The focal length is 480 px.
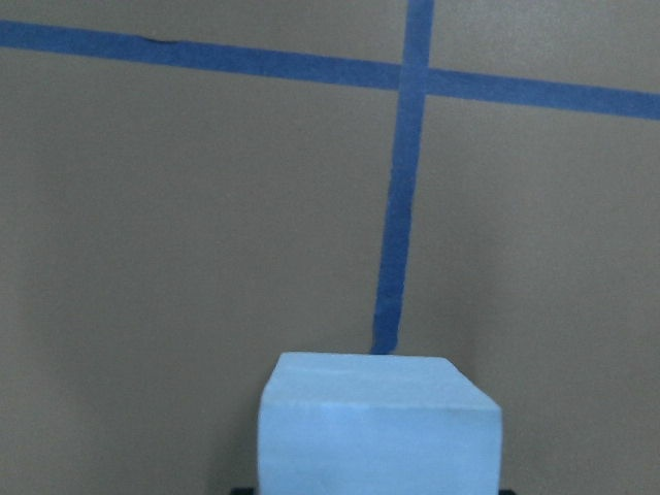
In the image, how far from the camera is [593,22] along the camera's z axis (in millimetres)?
179

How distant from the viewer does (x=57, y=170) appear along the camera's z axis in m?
0.177

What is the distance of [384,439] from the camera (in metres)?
0.114

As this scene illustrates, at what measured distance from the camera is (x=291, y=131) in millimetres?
177

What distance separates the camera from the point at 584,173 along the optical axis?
17.8 centimetres

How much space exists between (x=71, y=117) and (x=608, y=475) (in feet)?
0.788

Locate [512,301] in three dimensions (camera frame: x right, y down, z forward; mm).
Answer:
(67, 21, 177)

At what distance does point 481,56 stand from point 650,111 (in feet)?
0.220

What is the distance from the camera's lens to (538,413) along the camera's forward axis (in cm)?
17.6

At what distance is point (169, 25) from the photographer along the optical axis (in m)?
0.178

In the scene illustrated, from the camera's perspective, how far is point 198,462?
175mm

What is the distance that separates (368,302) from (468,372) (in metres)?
0.045

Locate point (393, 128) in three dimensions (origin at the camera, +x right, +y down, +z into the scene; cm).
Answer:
(2.4, -4.4, 17.8)

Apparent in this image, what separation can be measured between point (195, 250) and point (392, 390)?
0.297ft

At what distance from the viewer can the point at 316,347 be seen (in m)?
0.176

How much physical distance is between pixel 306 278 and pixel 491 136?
0.087 m

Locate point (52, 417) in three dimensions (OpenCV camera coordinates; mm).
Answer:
(-103, 63, 175)

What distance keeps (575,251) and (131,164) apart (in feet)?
0.553
